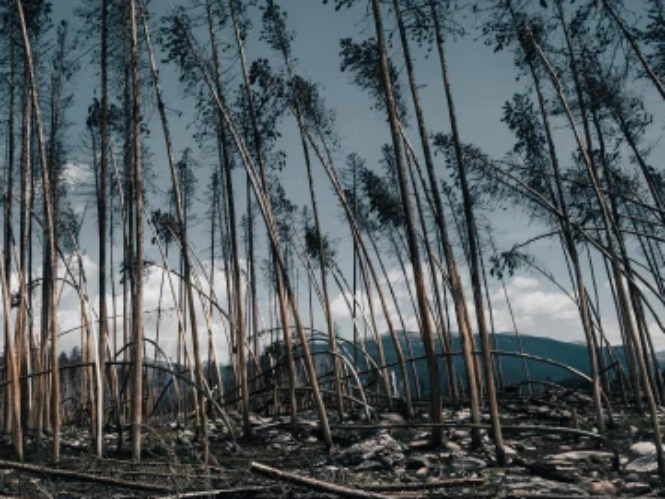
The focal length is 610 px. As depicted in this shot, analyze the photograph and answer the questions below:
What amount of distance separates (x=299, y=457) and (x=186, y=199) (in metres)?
15.5

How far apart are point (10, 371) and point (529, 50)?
10.6 m

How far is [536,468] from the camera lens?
8156 millimetres

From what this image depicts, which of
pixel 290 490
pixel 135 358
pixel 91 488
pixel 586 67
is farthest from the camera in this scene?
pixel 586 67

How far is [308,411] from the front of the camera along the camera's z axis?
14957 mm

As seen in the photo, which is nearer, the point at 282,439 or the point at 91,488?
the point at 91,488

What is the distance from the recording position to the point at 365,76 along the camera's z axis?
1132 cm

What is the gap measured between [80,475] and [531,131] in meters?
15.7

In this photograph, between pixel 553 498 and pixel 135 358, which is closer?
pixel 553 498

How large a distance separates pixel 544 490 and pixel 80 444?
8515mm

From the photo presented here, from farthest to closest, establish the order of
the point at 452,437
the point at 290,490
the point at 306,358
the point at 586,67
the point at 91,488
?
the point at 586,67, the point at 452,437, the point at 306,358, the point at 91,488, the point at 290,490

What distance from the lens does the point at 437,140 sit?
1556cm

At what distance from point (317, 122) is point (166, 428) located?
24.7ft

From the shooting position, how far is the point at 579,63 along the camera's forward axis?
562 inches

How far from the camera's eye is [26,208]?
9.42 m

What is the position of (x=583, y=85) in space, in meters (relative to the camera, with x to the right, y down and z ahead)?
(5.02, -3.55, 14.39)

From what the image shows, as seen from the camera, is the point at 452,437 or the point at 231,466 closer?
the point at 231,466

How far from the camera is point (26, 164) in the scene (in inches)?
337

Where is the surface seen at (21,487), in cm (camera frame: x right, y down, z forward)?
(-308, 236, 562)

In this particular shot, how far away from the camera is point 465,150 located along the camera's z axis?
930 centimetres

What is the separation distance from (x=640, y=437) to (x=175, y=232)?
26.2ft

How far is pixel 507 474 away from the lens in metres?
7.87

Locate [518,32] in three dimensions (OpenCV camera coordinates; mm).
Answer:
(3239, -4077, 12196)
